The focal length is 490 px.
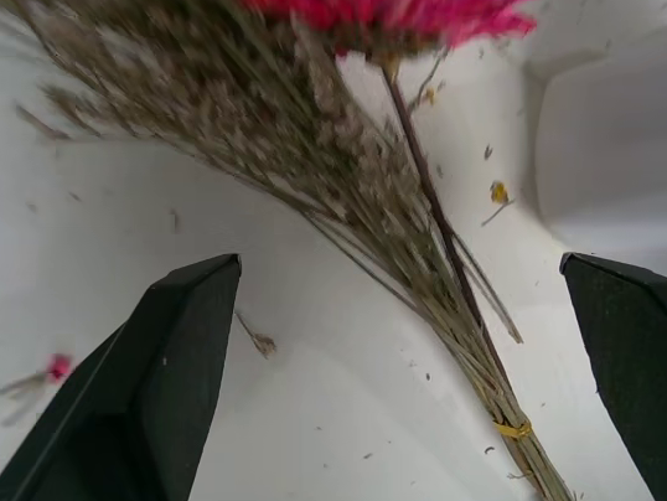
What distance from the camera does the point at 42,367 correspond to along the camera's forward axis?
132mm

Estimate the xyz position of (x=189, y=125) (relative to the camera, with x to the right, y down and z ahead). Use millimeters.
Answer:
(-36, -32, 123)

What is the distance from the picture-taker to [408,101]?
144 mm

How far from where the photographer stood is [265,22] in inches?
3.94

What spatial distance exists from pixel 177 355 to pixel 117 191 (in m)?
0.075

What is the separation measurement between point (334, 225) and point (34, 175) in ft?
0.262

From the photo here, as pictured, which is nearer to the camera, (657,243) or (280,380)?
(657,243)

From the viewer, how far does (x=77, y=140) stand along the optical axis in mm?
126

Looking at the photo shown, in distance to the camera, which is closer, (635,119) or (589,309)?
(589,309)

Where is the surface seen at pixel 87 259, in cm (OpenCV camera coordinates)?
(-6.5, 0.2, 13.2)

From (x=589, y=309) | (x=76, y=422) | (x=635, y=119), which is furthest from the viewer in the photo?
(x=635, y=119)

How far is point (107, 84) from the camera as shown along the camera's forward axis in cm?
12.1

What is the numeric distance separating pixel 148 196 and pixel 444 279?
8.8 cm

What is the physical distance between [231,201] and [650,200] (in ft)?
0.345

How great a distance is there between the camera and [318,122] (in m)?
0.120

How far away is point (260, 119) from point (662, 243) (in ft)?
0.338

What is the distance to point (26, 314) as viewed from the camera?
5.15 inches

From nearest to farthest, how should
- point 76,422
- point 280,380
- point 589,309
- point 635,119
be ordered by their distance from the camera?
point 76,422 → point 589,309 → point 635,119 → point 280,380

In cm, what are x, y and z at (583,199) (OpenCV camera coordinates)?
(6.8, -1.4, 12.8)

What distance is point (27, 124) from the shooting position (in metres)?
0.124

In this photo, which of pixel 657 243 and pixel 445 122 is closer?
pixel 657 243

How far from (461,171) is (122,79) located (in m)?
0.098

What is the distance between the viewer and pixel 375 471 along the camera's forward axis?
0.497 ft
